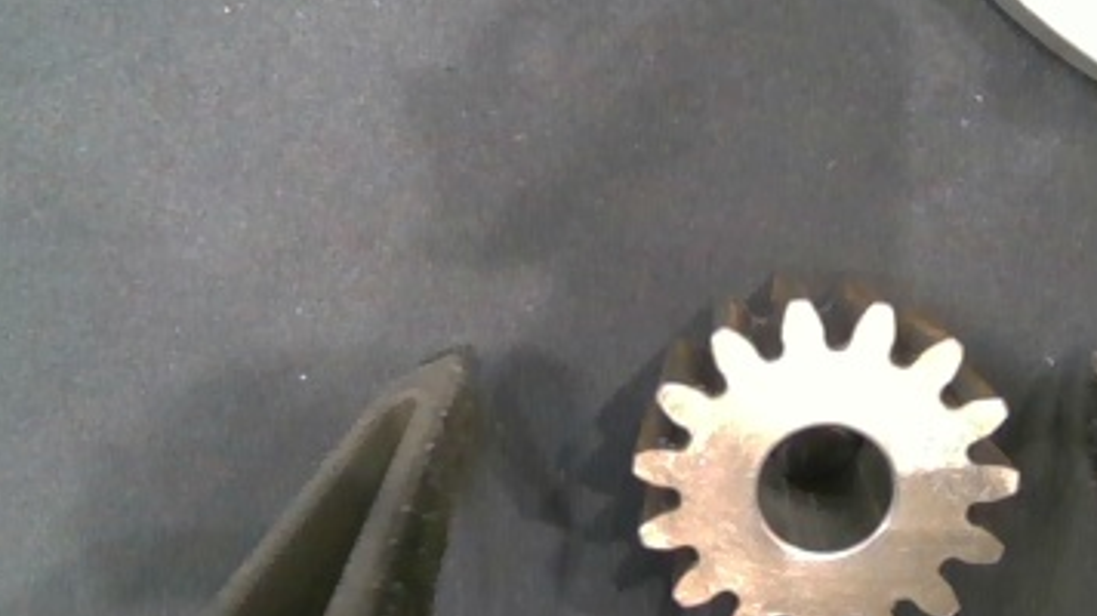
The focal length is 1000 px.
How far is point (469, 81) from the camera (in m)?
0.119
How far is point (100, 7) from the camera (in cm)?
11.8
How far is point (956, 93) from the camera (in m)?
0.118
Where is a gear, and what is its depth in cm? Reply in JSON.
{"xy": [824, 475], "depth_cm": 12.1}
